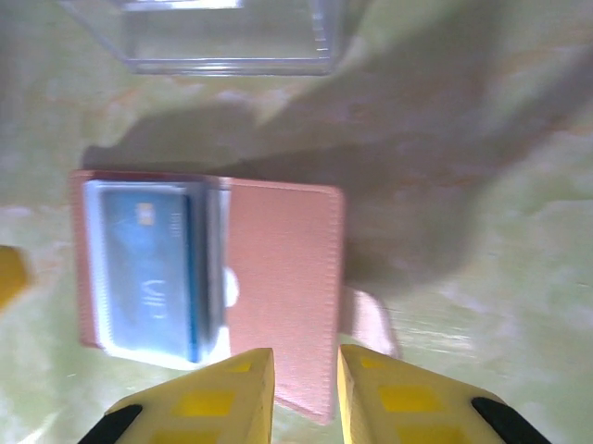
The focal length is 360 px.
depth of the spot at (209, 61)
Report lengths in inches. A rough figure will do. Roughly 7 in.
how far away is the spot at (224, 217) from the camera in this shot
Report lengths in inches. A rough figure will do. It's about 7 in away.
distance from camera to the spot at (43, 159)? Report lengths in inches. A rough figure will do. Somewhere near 8 in.
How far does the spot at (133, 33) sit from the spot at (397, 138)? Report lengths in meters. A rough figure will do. Roughly 0.14 m.
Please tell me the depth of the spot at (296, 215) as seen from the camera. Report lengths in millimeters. Around 155 mm.
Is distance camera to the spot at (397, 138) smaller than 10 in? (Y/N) Y
